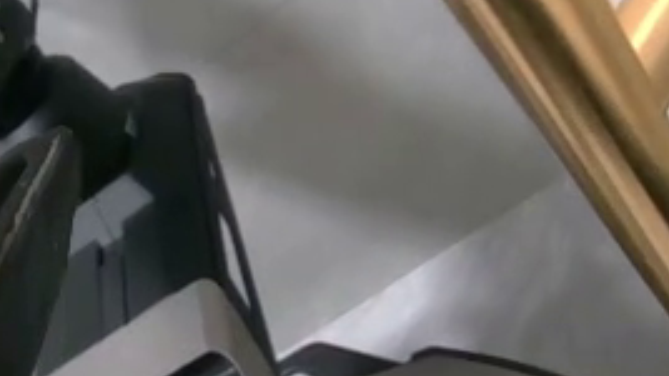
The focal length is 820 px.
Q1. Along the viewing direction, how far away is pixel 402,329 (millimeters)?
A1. 944

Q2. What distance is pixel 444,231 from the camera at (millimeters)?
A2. 945

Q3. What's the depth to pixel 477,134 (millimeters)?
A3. 847

